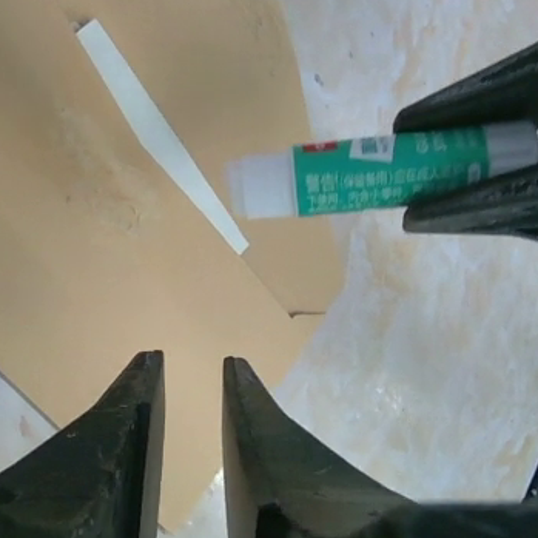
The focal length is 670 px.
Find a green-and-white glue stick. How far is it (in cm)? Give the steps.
Position in the image: (342, 176)
Edge pixels: (381, 135), (389, 207)
Size in pixels = sqrt((389 - 381)^2 + (207 - 135)^2) = 72 px
True size ≈ 1.8 cm
Distance from the camera = focal length * true size / size in pixels = 670 * 1.8 / 72 = 16.8 cm
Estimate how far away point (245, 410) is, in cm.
10.6
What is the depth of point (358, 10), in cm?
29.3
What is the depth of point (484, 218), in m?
0.164
